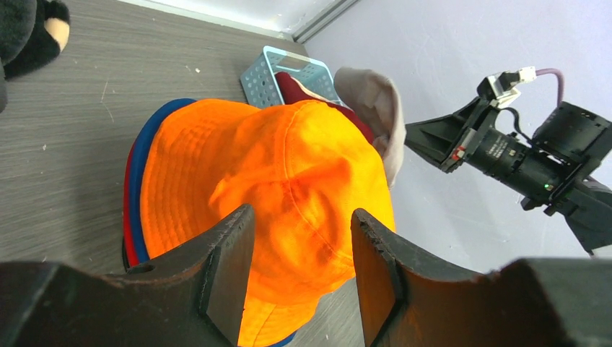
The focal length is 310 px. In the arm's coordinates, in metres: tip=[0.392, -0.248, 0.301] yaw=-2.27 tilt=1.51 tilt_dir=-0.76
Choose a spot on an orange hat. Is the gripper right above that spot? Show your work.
Orange hat: pixel (283, 158)
Going straight down, the gripper lands at: (100, 305)
Gap right in the picture ≈ 0.015 m
Gap up in the picture ≈ 0.058 m
Picture right, in the arm's axes = (cos(yaw), sin(yaw)) = (cos(-2.27), sin(-2.27)) = (-0.644, -0.765)
Picture up, in the arm's axes = (-sin(yaw), cos(yaw)) = (0.765, -0.644)
Move = gap right * picture right + gap up * picture up = 0.015 * (-0.644, -0.765) + 0.058 * (0.765, -0.644) = (0.035, -0.049) m
Target = tip + move = (0.392, -0.248) + (0.035, -0.049) = (0.427, -0.297) m
Distance to move = sqrt(0.035^2 + (-0.049)^2) = 0.060 m
Lined up (within 0.02 m)? 0.060 >= 0.02, so no
